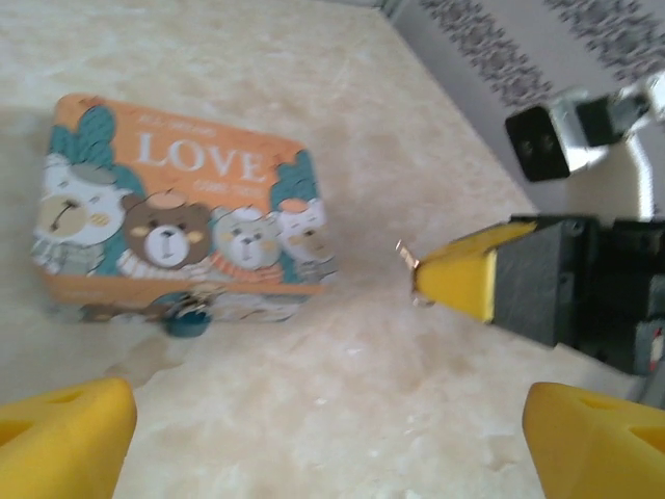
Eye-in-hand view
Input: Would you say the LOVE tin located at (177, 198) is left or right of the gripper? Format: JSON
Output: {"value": "left"}
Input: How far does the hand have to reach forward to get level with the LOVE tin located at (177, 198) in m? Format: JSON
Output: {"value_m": 0.170}
